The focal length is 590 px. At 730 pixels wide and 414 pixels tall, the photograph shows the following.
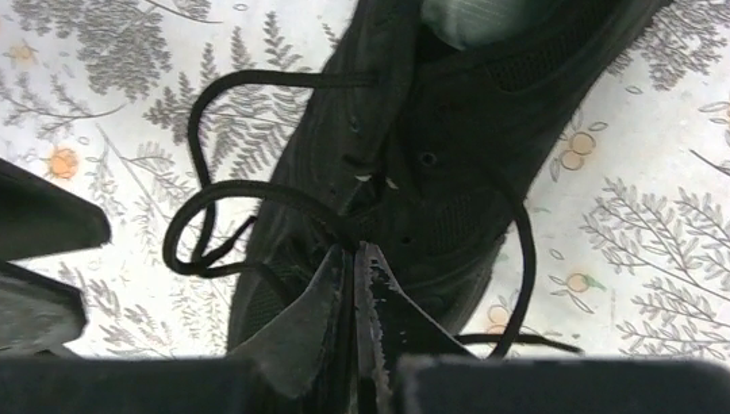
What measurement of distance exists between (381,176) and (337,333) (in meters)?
0.087

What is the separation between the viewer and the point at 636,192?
0.237 metres

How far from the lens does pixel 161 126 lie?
30.2cm

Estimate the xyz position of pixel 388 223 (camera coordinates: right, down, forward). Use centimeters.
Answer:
(0.7, 0.5, 18.1)

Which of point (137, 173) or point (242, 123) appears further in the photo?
point (137, 173)

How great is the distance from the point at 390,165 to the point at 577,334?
0.136m

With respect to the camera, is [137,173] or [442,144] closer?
[442,144]

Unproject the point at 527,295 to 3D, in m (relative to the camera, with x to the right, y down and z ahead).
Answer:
(0.069, 0.038, 0.252)

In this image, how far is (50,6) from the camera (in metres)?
0.314

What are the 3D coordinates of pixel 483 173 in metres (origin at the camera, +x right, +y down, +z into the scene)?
(0.035, -0.010, 0.172)

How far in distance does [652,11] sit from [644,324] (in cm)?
12.5

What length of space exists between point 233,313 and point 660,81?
0.637 ft

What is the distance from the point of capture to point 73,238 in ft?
0.591

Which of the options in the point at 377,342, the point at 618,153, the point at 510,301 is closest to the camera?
the point at 377,342

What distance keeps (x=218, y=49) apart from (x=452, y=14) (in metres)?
0.156

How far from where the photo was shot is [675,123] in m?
0.229

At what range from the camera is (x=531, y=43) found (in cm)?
15.4

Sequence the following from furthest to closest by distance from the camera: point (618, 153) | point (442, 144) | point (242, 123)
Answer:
point (242, 123) > point (618, 153) > point (442, 144)

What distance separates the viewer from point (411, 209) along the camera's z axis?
6.97 inches

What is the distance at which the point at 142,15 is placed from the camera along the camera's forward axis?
0.297 m

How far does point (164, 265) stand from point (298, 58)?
0.133m

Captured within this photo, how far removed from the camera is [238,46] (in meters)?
0.282

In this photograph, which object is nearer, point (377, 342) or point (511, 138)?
point (377, 342)
